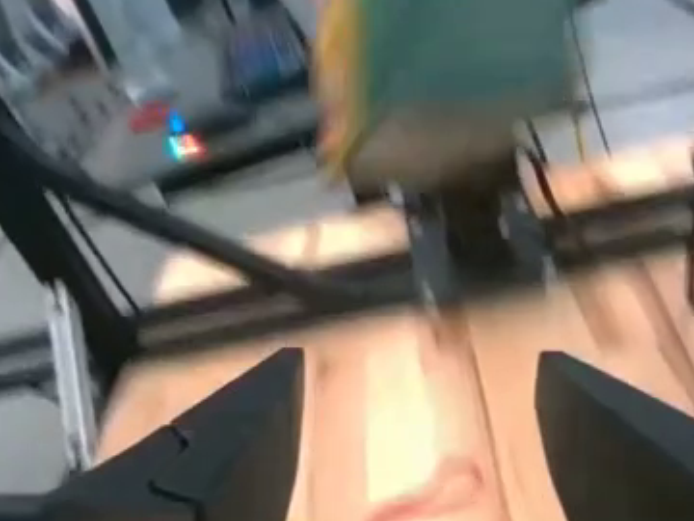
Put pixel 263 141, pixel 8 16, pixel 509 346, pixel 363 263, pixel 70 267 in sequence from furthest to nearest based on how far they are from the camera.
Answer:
pixel 8 16
pixel 263 141
pixel 363 263
pixel 70 267
pixel 509 346

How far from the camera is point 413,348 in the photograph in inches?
20.92

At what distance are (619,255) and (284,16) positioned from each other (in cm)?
85.0

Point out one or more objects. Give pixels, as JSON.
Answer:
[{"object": "box", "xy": [434, 49]}]

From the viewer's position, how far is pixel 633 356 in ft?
1.503

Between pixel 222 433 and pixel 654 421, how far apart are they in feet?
0.170

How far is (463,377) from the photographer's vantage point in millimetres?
490

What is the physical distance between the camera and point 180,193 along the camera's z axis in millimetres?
856

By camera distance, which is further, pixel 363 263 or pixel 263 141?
pixel 263 141

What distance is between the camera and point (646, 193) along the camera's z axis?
0.579 m

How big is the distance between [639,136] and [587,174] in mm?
1857

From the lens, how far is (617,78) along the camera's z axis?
8.874 ft

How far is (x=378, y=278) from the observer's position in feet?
1.940

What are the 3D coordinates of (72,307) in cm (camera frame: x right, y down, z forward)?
(-24.3, 4.2, 56.4)

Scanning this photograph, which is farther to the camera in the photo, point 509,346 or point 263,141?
point 263,141

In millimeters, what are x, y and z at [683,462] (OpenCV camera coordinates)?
(36, 22, 65)

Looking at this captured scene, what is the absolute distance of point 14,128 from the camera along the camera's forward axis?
1.594ft

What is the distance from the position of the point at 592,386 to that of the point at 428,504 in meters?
0.355
